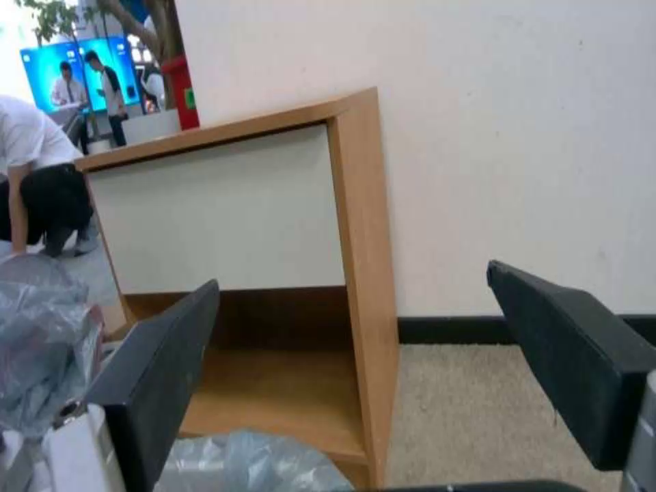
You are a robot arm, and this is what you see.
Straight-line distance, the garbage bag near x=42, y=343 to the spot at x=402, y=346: 874 millimetres.
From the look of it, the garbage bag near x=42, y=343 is 797 millimetres from the camera.
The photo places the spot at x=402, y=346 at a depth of 807 millimetres.
